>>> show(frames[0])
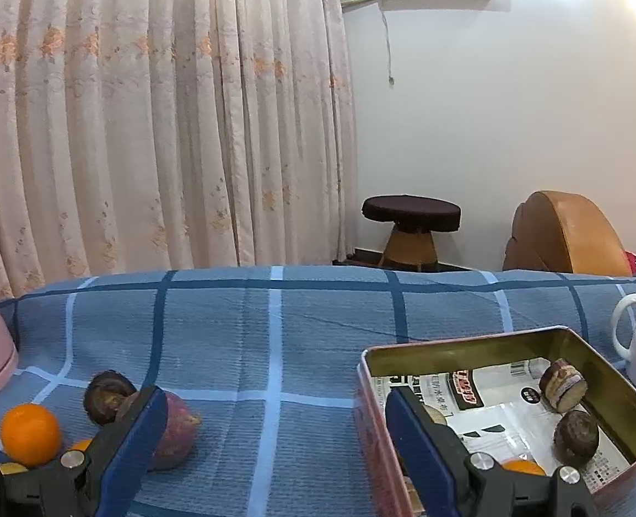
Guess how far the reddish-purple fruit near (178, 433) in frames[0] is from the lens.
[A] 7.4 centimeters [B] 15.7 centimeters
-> [B] 15.7 centimeters
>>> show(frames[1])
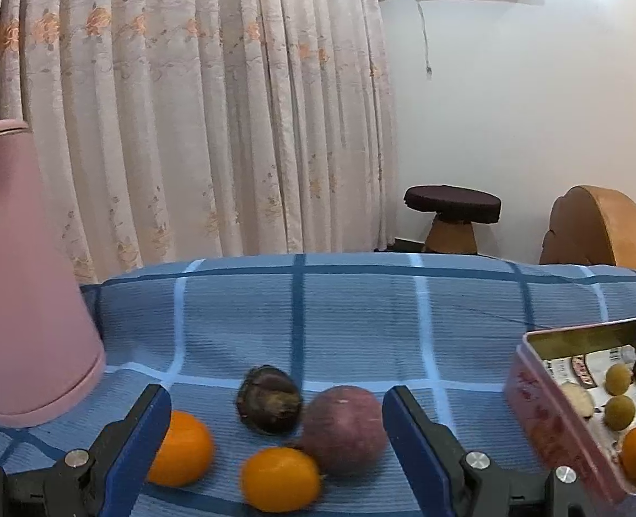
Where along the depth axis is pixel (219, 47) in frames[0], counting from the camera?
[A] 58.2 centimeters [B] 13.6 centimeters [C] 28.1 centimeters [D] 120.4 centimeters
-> [D] 120.4 centimeters
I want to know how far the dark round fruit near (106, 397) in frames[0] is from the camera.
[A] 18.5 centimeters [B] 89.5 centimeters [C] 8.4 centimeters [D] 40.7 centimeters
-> [A] 18.5 centimeters
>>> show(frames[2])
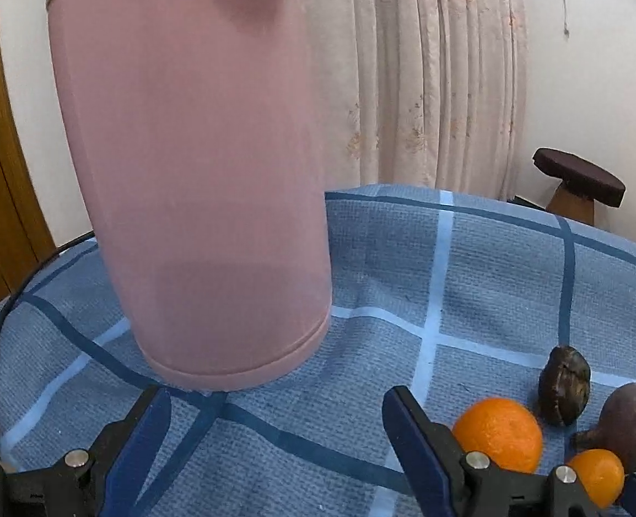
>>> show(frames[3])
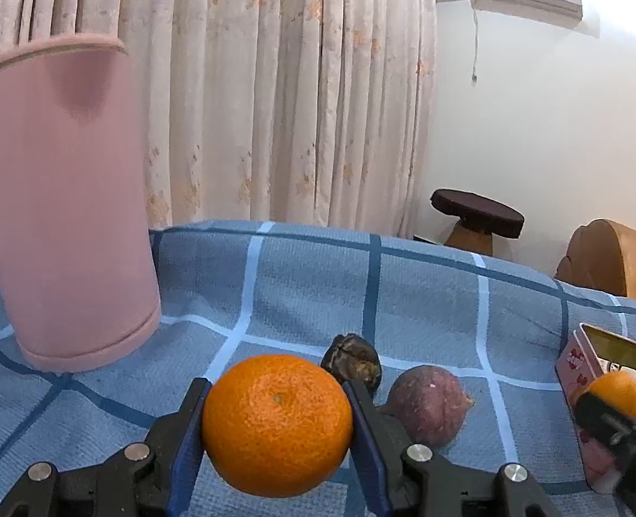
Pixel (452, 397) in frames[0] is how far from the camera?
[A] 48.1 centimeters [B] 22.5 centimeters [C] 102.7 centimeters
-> [B] 22.5 centimeters
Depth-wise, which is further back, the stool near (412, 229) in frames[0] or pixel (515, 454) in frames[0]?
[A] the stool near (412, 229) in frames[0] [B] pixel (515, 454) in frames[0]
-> [A] the stool near (412, 229) in frames[0]
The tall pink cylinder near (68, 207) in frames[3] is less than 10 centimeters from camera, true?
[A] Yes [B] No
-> [B] No
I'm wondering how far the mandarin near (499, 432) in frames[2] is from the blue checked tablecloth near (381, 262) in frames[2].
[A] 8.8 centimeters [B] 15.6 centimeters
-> [B] 15.6 centimeters
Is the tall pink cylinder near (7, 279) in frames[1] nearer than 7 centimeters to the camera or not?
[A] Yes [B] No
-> [B] No
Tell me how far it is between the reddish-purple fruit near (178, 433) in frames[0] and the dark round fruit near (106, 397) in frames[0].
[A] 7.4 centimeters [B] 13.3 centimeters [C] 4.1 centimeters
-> [A] 7.4 centimeters
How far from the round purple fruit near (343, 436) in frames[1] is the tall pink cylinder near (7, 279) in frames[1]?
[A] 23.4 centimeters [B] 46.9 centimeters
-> [A] 23.4 centimeters
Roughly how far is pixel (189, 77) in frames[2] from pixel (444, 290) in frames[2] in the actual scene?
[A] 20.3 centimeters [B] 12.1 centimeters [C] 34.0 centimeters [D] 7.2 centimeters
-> [A] 20.3 centimeters
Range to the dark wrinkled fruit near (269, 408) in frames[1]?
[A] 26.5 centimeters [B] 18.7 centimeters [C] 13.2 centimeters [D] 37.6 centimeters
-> [B] 18.7 centimeters
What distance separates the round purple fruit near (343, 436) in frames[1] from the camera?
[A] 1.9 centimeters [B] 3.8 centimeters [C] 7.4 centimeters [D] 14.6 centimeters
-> [D] 14.6 centimeters
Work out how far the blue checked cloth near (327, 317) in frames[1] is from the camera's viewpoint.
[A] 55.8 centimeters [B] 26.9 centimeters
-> [B] 26.9 centimeters
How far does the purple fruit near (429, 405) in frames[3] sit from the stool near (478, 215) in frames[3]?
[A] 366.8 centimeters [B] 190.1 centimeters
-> [B] 190.1 centimeters
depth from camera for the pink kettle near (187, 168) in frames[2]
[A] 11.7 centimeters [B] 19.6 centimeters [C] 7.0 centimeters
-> [A] 11.7 centimeters
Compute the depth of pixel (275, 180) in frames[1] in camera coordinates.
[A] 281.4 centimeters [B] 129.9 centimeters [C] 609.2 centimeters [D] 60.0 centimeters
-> [B] 129.9 centimeters
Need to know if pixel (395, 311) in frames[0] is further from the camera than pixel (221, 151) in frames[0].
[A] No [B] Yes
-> [A] No
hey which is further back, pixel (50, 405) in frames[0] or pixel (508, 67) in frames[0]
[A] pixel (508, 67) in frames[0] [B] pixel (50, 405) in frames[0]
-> [A] pixel (508, 67) in frames[0]
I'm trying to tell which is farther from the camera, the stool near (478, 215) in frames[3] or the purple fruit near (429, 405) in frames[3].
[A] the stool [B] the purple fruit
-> [A] the stool
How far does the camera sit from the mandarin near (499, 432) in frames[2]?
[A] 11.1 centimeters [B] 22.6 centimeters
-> [A] 11.1 centimeters
